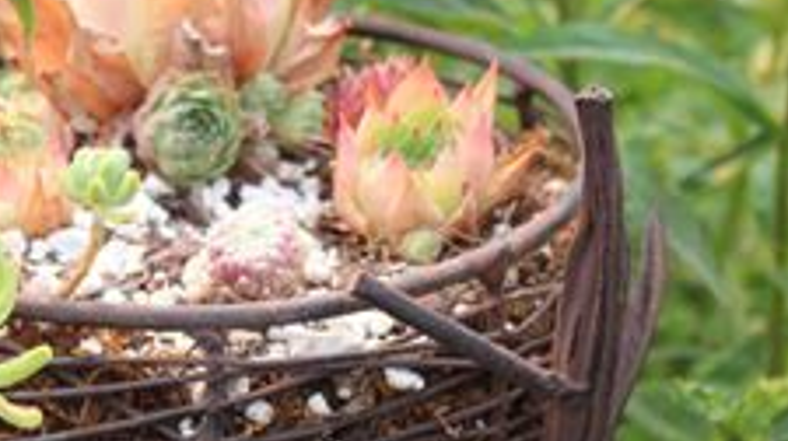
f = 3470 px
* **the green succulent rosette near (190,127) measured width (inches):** 1
